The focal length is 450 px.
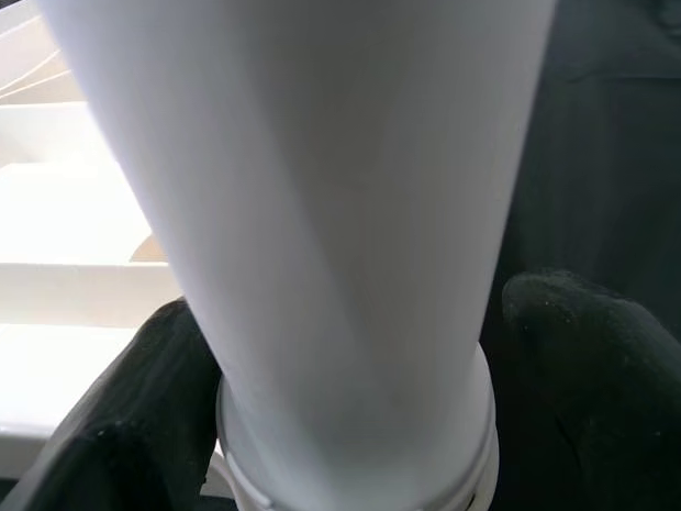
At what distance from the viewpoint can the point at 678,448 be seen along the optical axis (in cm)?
5.5

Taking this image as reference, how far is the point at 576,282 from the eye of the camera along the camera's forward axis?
0.08 meters

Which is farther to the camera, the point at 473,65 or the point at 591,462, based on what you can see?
the point at 591,462

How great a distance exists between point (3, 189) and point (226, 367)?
25.7cm

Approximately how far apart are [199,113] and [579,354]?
0.07 meters

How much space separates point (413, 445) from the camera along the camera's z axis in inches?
2.38

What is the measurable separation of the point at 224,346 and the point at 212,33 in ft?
0.13

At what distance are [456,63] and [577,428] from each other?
0.194 feet

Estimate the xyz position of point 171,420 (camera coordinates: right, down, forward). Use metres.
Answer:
(-0.023, 0.023, 0.061)

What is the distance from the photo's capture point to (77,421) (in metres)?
0.06

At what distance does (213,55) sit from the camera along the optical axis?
41 mm

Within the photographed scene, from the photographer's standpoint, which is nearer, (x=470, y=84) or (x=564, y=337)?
(x=470, y=84)

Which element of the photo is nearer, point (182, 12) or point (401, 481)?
point (182, 12)

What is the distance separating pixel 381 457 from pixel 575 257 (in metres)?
0.12

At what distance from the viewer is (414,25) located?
0.04m

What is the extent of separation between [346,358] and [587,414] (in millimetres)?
41

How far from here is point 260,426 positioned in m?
0.07

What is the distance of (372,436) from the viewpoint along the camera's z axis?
0.194ft

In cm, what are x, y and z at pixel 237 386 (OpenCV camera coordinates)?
(-1.5, 1.9, 6.4)

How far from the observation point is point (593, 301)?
0.231ft

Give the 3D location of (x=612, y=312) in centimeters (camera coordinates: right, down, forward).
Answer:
(4.2, 0.9, 6.7)
